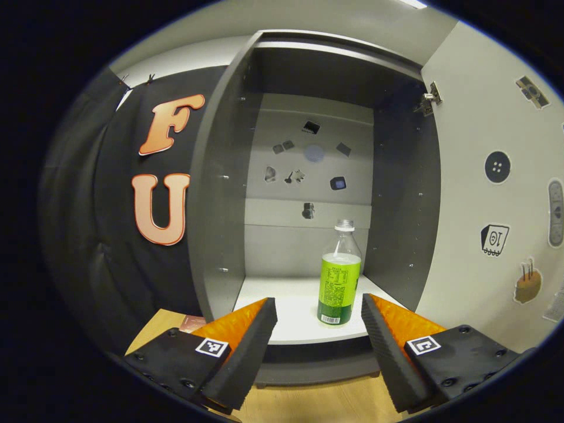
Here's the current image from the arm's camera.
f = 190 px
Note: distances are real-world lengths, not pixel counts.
The straight-line distance between the spot at pixel (285, 340) and the spot at pixel (466, 131) is 48.5 centimetres.
The straight-line distance between the spot at pixel (212, 259) and the spot at pixel (455, 185) is 40.1 centimetres.
The straight-line distance between the spot at pixel (414, 269) and the spot at pixel (379, 269) is 14.0 centimetres.
Seen from the camera, the spot at pixel (390, 139) lies at a depth of 40.6 centimetres.
The range from the camera to the spot at pixel (414, 269) is 29.8 centimetres.
